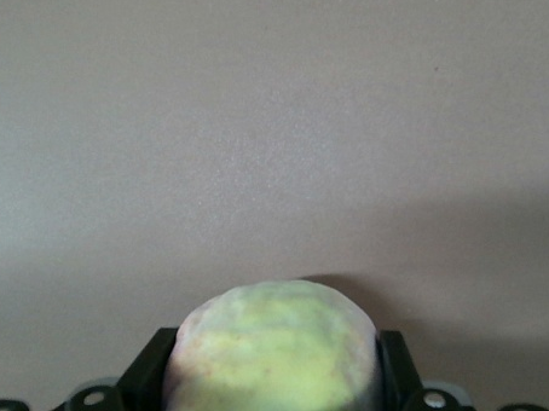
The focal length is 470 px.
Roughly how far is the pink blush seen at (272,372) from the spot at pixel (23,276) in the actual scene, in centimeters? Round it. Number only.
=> 16
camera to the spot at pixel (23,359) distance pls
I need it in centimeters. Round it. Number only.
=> 23
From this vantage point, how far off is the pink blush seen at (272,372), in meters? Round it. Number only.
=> 0.13
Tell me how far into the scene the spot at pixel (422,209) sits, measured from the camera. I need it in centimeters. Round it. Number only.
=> 17
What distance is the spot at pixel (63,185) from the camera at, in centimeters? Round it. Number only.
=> 22
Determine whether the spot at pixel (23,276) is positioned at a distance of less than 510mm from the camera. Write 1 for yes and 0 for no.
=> 1
